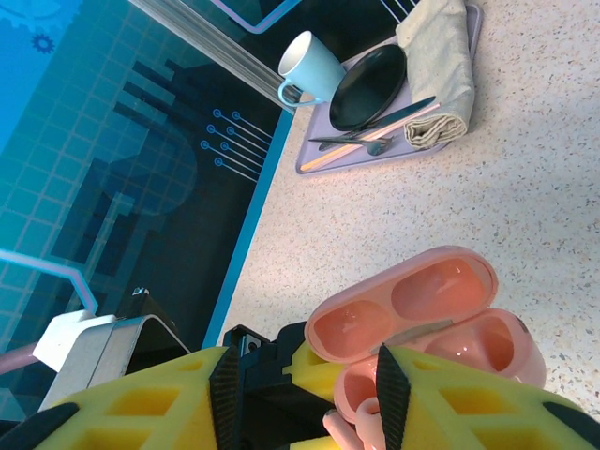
**distance from the black plate seen at (367,86) to the mug seen at (309,66)? Reply in plain English.**
Straight line: 0.103 m.

**Next, the distance between the folded cloth seen at (441,66) and the tray seen at (313,147). Reply in plain English.**
Around 0.255 m.

**How far into the scene is the tray seen at (313,147), counting from the camera? Reply in plain English.**
Looks like 0.650 m.

**When you look at this photo, can you tell me which of the two, the mug seen at (309,66) or the folded cloth seen at (441,66), is positioned farther away from the camera that took it? Reply in plain English.**
The more distant is the mug.

